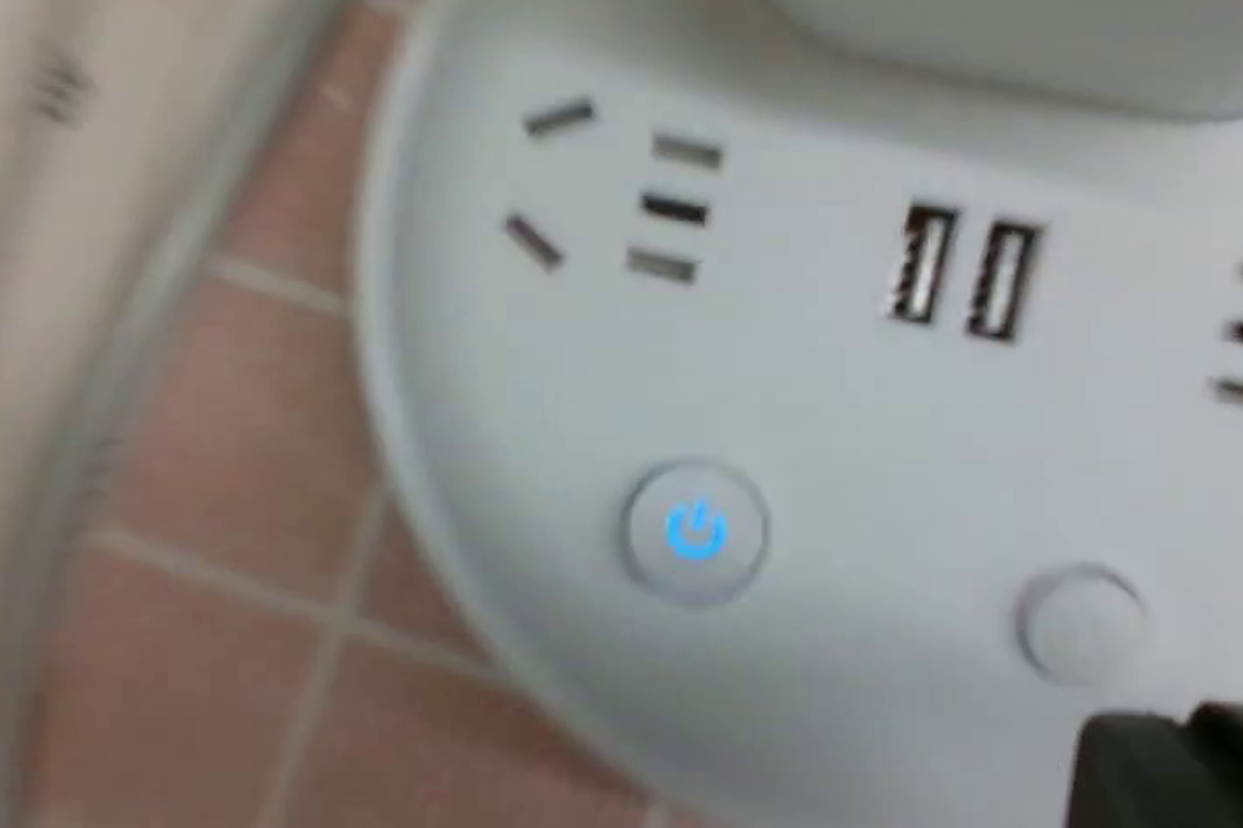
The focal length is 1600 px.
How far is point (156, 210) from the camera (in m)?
0.200
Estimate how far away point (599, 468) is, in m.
0.172
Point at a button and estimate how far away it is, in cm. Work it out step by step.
Pixel: (693, 511)
Opposite edges: (624, 533), (767, 533)
Size in pixels = 767 - 624 = 143 px
Real size ≈ 1.5 cm
Depth = focal length * real size / size in pixels = 1600 * 1.5 / 143 = 16.8 cm
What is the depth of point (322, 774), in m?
0.206
